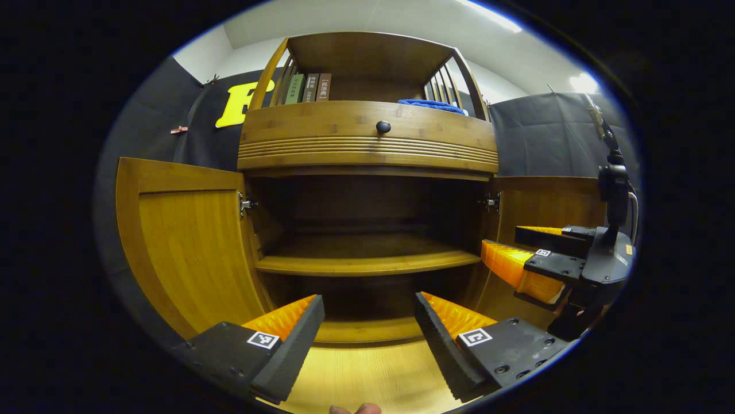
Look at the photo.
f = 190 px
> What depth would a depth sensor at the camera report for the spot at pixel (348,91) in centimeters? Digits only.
61.2
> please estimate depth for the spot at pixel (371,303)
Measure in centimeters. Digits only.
63.8
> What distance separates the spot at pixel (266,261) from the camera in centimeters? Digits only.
38.2
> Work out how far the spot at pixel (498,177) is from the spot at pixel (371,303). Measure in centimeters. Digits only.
64.5
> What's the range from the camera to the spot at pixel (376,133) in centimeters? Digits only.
30.1
